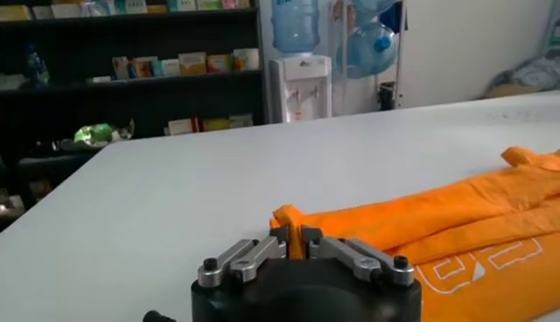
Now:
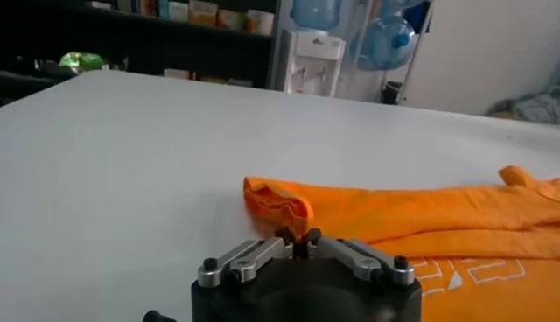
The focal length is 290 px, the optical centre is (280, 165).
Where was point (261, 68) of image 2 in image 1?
[256, 100]
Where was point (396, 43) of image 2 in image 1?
[379, 47]
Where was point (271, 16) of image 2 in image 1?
[256, 50]
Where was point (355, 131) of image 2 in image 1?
[355, 147]
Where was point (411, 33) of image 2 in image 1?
[391, 34]
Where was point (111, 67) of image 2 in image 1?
[120, 132]
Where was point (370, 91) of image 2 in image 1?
[365, 96]
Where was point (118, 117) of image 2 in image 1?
[139, 185]
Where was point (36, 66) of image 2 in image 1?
[54, 148]
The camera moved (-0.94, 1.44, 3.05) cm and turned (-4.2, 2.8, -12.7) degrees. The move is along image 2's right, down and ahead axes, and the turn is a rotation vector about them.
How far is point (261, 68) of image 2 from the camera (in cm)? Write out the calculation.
Same point in image 1: (256, 100)
Lens distortion: small
Without the rotation = (256, 100) rotated by (4.2, -2.8, 12.7) degrees = (259, 72)
Shift in y = 72 − 68 = 4 px, too small to triangulate
Estimated depth ≈ 180.8 cm
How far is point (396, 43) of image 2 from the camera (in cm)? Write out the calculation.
Same point in image 1: (379, 47)
Lens distortion: small
Without the rotation = (379, 47) rotated by (4.2, -2.8, 12.7) degrees = (392, 48)
Shift in y = 48 − 43 = 5 px, too small to triangulate
Estimated depth ≈ 143.7 cm
